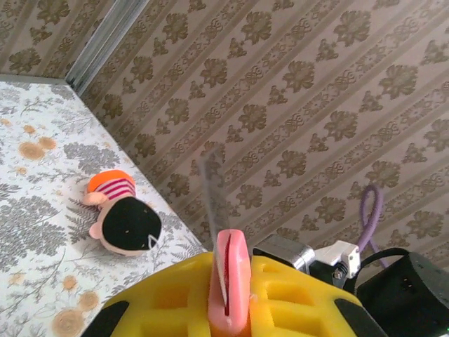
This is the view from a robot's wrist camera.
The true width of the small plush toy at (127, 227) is 9.5 centimeters.
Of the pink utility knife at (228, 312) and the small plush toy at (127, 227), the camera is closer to the pink utility knife.
